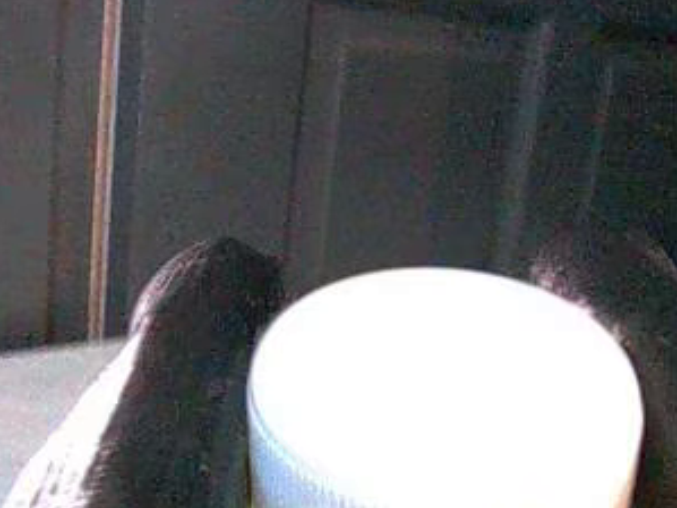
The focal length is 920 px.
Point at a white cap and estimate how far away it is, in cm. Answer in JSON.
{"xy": [444, 413], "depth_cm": 6.3}
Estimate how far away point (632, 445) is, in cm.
6.2
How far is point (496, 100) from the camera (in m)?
0.738
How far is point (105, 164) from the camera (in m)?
0.551
